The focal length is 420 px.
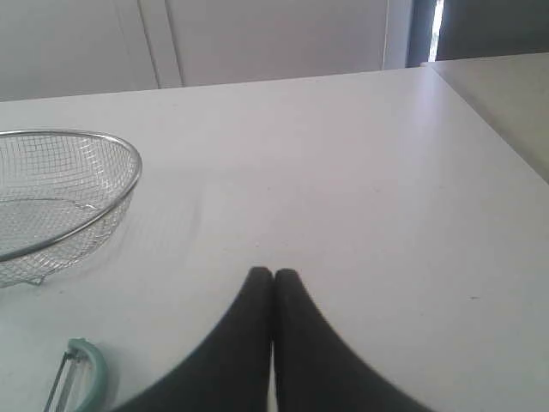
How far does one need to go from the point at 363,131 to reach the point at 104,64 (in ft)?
2.384

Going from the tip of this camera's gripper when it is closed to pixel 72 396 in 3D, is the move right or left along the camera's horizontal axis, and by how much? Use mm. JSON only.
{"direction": "left", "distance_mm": 126}

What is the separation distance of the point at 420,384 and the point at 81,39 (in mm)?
986

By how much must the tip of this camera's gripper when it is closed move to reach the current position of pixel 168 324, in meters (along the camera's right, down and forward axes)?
(-0.076, 0.067, 0.188)

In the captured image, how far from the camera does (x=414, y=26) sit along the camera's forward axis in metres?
0.958

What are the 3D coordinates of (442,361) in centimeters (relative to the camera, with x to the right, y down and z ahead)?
(10.5, 10.8, 26.6)

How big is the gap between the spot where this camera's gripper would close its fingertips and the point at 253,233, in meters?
0.261

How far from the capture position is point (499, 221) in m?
0.366

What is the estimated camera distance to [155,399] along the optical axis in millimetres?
60

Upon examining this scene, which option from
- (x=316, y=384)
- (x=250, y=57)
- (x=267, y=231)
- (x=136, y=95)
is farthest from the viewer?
(x=250, y=57)

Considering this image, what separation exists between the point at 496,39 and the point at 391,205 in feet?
2.131

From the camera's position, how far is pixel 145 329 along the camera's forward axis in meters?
0.307

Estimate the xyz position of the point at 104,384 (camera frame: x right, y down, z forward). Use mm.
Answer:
(-106, 123, 269)

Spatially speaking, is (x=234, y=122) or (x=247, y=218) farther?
(x=234, y=122)

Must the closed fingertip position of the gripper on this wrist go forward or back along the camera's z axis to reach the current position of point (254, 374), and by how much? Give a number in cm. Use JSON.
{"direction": "back", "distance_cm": 5.1}

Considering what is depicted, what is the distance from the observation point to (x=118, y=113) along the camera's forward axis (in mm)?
627

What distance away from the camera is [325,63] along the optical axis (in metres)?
1.005

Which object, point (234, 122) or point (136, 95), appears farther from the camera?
point (136, 95)

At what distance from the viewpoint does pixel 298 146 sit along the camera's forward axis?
50.4 cm

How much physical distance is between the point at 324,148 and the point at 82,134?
10.26 inches

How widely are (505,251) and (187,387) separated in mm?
338

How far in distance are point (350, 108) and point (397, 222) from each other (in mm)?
244

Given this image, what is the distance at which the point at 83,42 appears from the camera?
96.5 cm

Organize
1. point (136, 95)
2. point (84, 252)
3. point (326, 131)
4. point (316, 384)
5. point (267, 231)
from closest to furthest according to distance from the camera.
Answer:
point (316, 384) → point (84, 252) → point (267, 231) → point (326, 131) → point (136, 95)

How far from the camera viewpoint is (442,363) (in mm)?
265

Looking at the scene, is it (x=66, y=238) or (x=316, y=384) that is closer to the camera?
(x=316, y=384)

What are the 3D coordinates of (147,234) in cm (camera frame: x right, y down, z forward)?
(-11.7, 4.3, 39.3)
